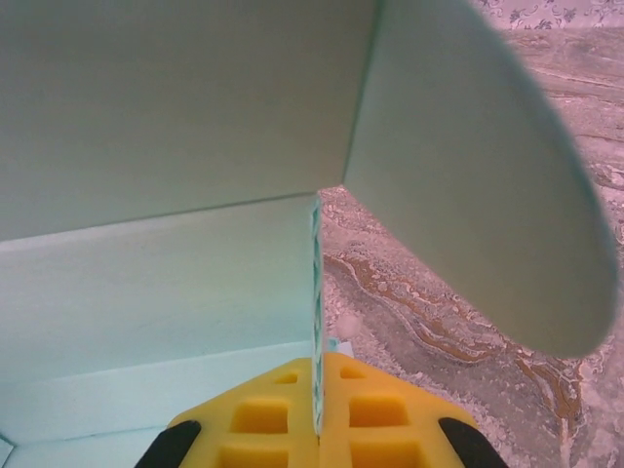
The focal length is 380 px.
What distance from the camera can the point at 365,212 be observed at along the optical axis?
0.23m

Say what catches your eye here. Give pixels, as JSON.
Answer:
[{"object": "box", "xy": [175, 146]}]

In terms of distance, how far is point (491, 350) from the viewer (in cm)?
17.5

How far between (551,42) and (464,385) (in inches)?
13.42

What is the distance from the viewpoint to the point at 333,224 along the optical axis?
0.757 feet

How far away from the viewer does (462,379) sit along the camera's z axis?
16.8 centimetres

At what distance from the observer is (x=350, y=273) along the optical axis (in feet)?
0.68

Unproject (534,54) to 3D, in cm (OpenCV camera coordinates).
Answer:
(19.9, -16.2, 33.8)

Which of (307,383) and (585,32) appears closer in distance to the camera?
(307,383)

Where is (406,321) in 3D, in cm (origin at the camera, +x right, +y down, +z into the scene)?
(4.6, 4.3, 18.8)

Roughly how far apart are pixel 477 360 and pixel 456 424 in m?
0.13

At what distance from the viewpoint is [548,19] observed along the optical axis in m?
0.39

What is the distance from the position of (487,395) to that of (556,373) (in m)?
0.03

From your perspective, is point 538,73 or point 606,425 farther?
point 538,73

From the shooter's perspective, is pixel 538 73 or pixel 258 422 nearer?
pixel 258 422

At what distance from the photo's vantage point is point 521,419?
0.16 m

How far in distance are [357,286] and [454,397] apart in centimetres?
6.9

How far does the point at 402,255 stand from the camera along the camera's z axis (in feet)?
0.70
